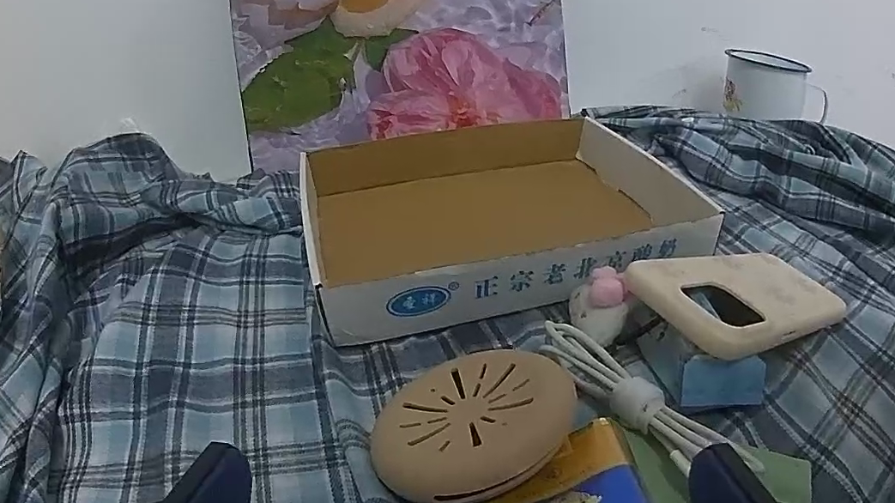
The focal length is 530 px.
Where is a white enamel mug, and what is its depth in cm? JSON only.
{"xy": [772, 84], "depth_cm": 46.6}
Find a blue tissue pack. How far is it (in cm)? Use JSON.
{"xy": [716, 380], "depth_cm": 20.3}
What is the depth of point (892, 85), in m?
0.685
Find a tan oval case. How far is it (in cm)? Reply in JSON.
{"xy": [472, 436], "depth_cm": 18.0}
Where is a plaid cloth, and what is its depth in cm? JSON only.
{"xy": [146, 367], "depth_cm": 24.3}
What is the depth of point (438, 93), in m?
0.438
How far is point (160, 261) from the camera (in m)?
0.300
